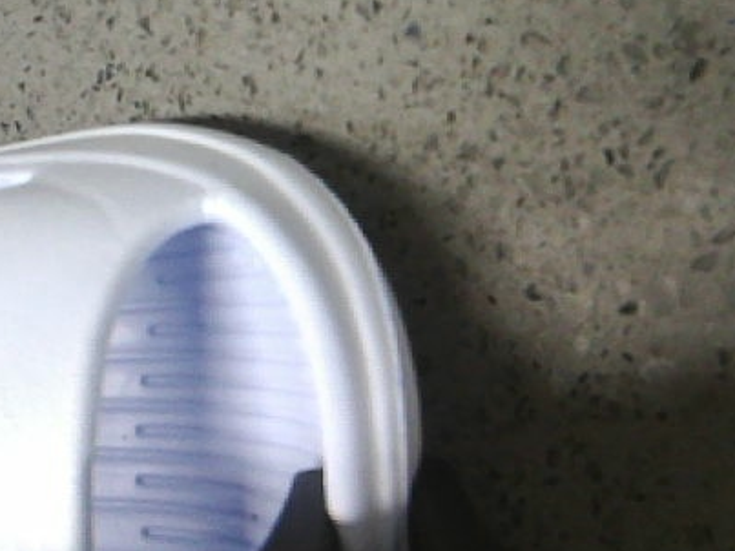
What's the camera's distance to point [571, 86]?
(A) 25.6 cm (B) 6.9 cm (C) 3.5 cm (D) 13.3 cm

D

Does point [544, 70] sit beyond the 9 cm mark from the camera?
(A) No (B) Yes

B

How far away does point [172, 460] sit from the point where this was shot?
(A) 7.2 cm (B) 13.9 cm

B

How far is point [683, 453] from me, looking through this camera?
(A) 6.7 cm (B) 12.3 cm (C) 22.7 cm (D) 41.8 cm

B

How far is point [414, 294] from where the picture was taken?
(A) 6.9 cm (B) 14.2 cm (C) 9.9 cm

B

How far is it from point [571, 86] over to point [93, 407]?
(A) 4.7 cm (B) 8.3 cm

B

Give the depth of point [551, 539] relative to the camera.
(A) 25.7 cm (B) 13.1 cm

B

